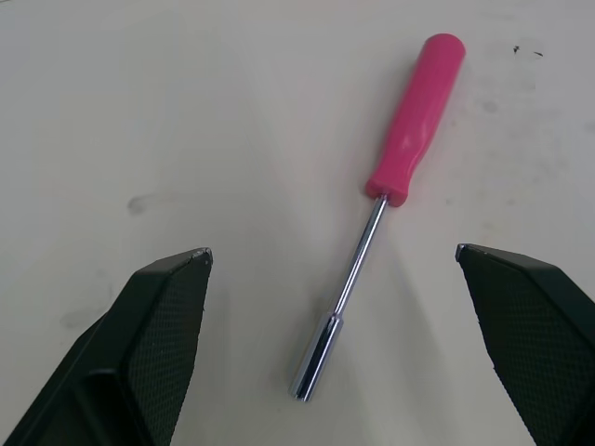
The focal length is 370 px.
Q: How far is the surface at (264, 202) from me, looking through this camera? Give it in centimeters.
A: 16
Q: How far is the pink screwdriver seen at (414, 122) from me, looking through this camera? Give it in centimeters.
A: 15
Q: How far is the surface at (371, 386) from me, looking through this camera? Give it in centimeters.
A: 13
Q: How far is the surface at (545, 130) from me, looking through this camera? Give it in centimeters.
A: 17
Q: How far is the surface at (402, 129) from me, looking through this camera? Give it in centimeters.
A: 15
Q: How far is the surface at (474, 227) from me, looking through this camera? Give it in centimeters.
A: 16
